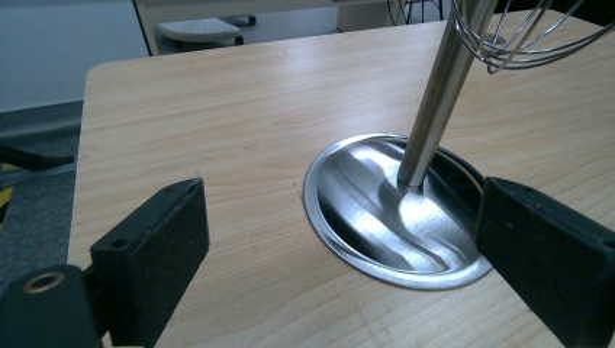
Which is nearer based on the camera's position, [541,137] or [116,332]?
[116,332]

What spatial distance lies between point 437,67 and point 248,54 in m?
0.284

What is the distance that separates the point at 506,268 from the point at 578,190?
239mm

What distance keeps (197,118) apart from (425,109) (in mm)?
206

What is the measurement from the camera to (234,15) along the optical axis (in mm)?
1266

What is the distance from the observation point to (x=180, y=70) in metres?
0.363

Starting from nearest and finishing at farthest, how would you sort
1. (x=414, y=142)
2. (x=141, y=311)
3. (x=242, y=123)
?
1. (x=141, y=311)
2. (x=414, y=142)
3. (x=242, y=123)

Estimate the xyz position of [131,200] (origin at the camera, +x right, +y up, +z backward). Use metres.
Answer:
(-0.125, -0.019, -0.224)

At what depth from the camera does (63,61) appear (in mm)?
1104

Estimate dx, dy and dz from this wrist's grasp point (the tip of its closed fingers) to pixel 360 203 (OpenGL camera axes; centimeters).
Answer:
(2.8, -1.5, -11.2)

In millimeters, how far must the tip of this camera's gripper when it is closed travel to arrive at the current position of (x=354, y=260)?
96

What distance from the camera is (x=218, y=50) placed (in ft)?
1.329

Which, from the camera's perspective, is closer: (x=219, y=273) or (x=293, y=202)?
(x=219, y=273)

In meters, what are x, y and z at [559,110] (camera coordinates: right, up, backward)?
(0.275, 0.068, -0.339)

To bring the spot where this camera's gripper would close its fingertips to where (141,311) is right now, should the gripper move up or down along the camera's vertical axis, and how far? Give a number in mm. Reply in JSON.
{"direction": "down", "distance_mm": 21}

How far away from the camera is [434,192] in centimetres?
23.2

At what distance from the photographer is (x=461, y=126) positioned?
30.8 cm

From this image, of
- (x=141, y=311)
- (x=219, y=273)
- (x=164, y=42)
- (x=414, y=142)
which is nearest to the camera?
(x=141, y=311)

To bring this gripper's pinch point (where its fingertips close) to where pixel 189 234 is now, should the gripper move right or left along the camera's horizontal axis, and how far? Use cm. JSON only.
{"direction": "left", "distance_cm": 4.1}

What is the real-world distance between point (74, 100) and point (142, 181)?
127.4 cm

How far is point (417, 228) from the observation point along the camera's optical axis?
0.690 ft

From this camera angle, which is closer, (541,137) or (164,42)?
(541,137)

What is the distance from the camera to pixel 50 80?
1.129m

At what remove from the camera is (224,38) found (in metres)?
1.701

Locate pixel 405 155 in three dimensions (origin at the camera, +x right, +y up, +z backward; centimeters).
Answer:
(7.1, 1.3, -22.4)

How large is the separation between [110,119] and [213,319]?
22.2 centimetres

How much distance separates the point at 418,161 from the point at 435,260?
0.217 feet
